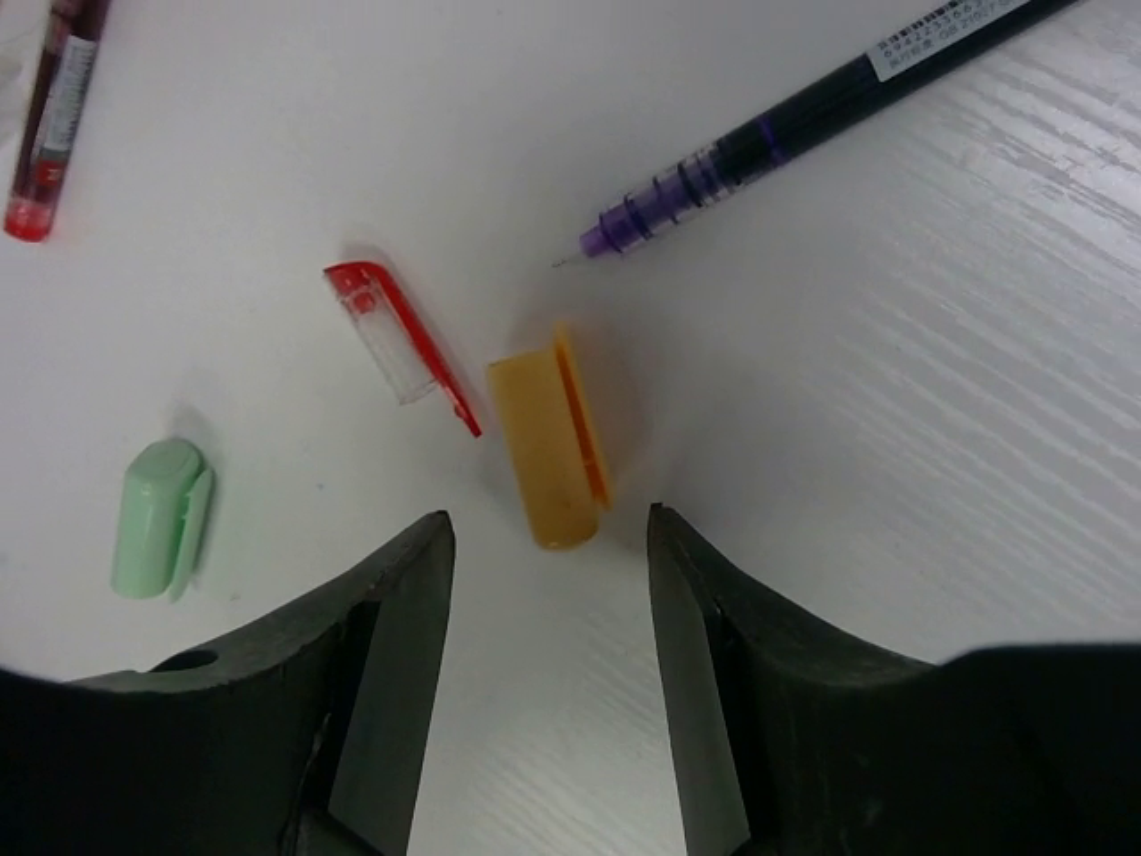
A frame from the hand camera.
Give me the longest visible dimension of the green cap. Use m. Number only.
0.044

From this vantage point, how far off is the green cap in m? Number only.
0.183

